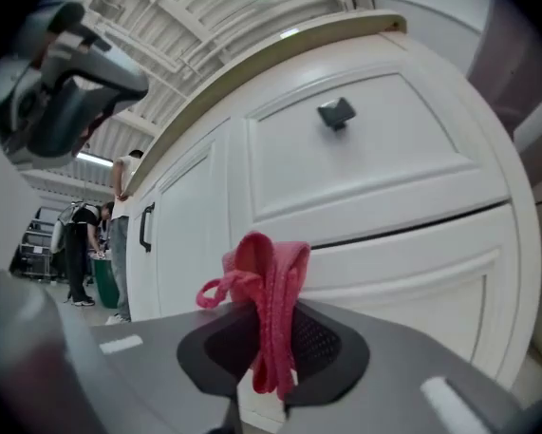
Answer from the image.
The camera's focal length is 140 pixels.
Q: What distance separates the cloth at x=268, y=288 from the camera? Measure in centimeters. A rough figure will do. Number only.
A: 9
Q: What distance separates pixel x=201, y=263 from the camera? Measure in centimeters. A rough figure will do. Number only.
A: 18
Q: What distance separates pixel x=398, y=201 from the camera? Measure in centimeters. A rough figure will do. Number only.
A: 8
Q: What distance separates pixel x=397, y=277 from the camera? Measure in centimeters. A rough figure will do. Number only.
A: 7
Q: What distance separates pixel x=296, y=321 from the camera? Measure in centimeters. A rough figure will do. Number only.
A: 8
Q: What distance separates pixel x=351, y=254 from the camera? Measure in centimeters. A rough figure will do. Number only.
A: 9
